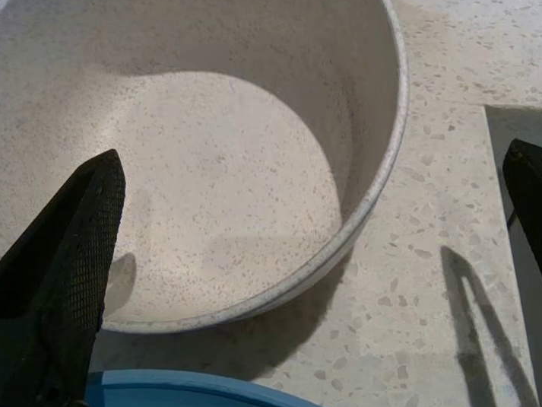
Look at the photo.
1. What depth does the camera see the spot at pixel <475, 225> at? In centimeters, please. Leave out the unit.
16.8
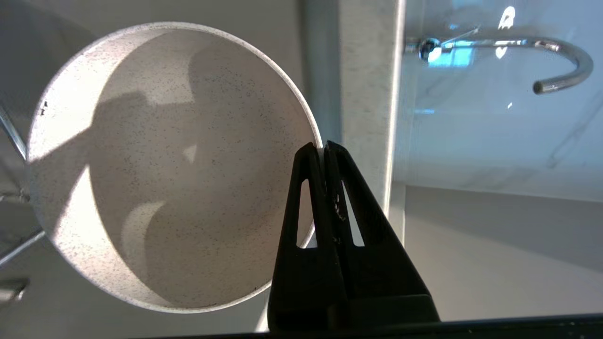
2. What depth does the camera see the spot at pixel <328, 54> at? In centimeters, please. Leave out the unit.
22.8
